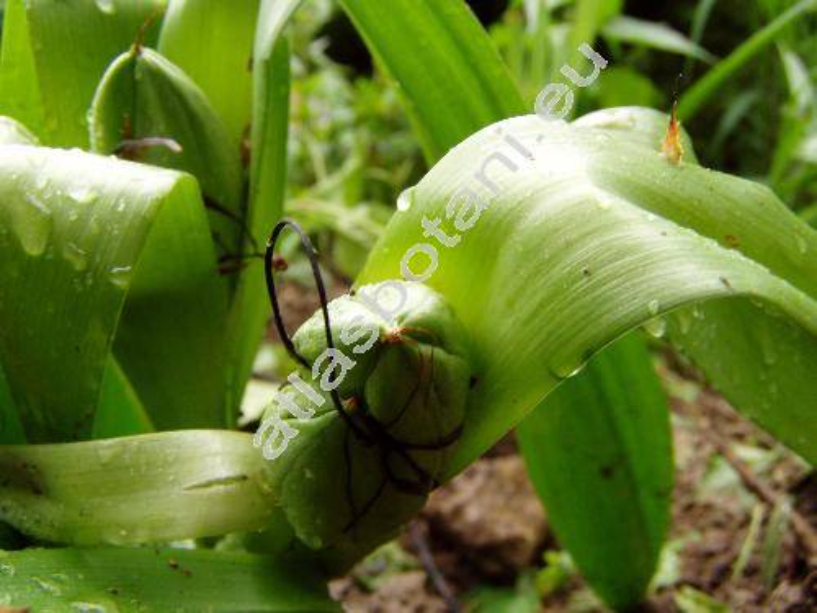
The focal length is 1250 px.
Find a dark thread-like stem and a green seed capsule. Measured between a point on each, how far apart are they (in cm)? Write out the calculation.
Dark thread-like stem: at (322, 306), depth ≈ 18.0 cm
Green seed capsule: at (376, 419), depth ≈ 18.5 cm
Gap across the image ≈ 1.8 cm
Depth gap = 18.5 - 18.0 = 0.5 cm
Straight-line distance = sqrt(gap across the image^2 + depth gap^2) = sqrt(1.8^2 + 0.5^2) = 1.9 cm
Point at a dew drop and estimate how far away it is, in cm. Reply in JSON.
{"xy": [35, 226], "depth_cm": 18.9}
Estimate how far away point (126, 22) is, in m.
0.23
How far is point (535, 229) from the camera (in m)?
0.18
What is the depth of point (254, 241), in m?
0.24
